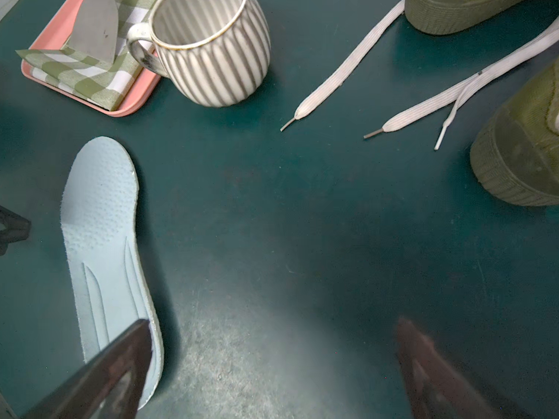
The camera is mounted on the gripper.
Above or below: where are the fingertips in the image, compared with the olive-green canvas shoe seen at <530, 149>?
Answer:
below
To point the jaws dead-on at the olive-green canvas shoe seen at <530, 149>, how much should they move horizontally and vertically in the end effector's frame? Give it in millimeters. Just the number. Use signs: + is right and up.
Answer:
[154, 45]
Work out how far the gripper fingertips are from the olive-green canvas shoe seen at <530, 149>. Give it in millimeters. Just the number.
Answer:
179
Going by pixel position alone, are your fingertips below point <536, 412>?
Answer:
no
